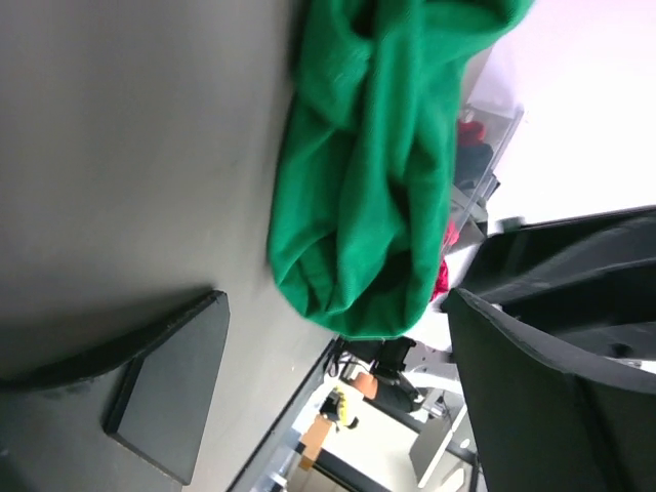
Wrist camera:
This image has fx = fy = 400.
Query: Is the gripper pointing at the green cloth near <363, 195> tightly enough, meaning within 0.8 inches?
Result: No
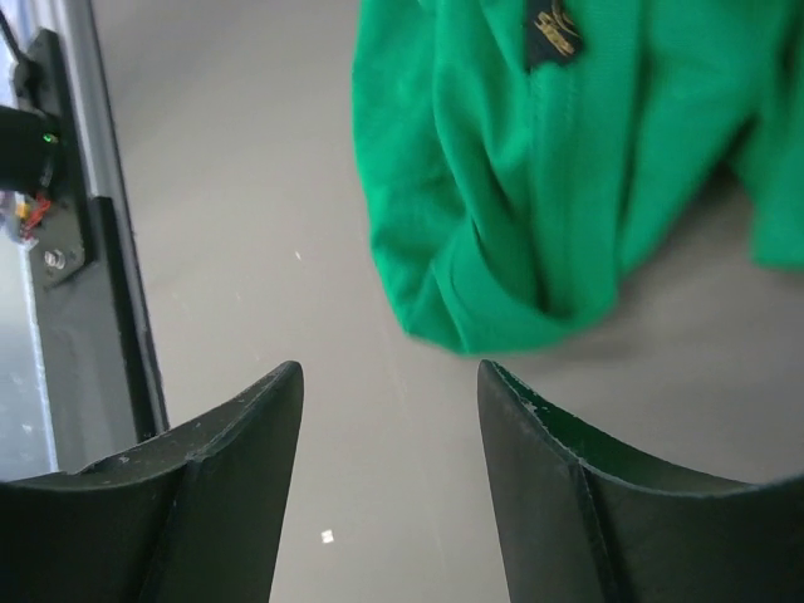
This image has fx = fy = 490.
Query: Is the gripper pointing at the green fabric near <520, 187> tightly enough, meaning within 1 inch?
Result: No
